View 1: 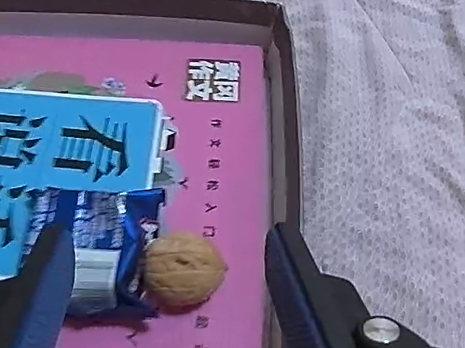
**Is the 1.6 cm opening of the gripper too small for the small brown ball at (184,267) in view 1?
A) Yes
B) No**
A

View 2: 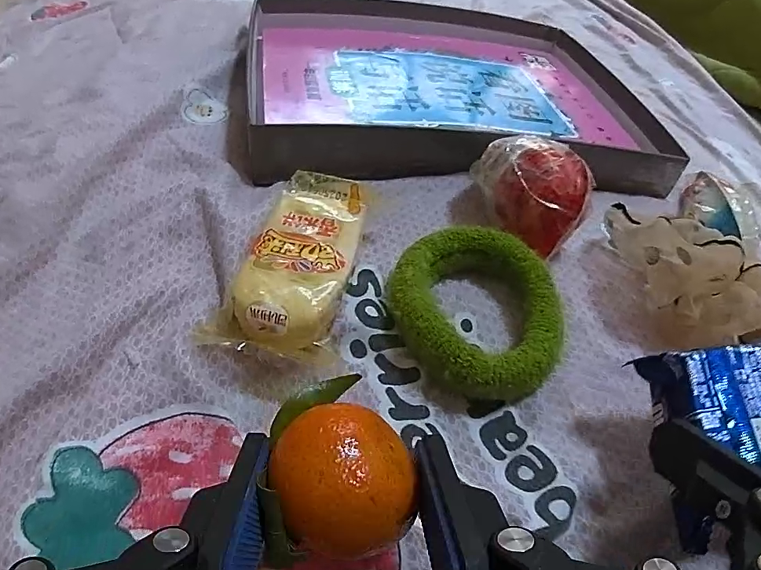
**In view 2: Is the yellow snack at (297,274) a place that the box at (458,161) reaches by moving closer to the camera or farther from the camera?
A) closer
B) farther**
A

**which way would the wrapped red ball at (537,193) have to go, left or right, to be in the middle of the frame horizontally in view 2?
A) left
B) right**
A

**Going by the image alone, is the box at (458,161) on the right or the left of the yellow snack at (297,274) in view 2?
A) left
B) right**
B

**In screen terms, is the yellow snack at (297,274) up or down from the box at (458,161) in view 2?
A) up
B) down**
B

